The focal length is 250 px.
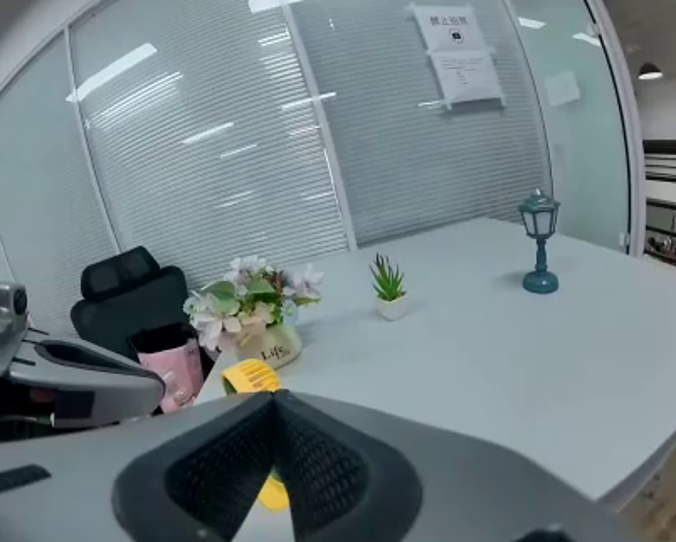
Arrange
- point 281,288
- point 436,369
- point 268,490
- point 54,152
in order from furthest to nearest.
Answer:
1. point 54,152
2. point 281,288
3. point 436,369
4. point 268,490

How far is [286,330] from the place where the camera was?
0.428m

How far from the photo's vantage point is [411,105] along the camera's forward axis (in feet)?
3.161

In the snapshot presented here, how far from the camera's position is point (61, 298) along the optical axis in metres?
0.927

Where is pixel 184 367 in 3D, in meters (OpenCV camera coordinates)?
(-0.496, 0.331, 0.707)

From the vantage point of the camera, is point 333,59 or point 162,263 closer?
point 333,59

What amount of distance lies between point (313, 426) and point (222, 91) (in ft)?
3.864

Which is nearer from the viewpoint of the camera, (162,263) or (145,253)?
(145,253)

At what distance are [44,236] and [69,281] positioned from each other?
31.9 cm

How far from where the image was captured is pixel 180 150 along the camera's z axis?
87.0 cm

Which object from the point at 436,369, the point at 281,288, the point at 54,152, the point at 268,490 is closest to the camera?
the point at 268,490

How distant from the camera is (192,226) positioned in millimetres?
967

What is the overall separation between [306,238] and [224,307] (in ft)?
2.417

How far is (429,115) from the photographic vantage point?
0.984 m

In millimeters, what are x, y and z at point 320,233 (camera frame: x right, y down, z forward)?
(-70, -157, 1052)

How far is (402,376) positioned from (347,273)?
49.1 centimetres

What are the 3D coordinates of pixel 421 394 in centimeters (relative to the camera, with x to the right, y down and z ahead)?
(11.3, 15.8, 31.9)

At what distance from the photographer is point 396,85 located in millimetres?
933

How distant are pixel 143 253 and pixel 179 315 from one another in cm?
32.6

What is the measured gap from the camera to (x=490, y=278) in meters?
0.576

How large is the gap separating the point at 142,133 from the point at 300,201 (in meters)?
0.783

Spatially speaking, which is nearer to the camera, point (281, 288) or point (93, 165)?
point (281, 288)

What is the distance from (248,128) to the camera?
894 mm
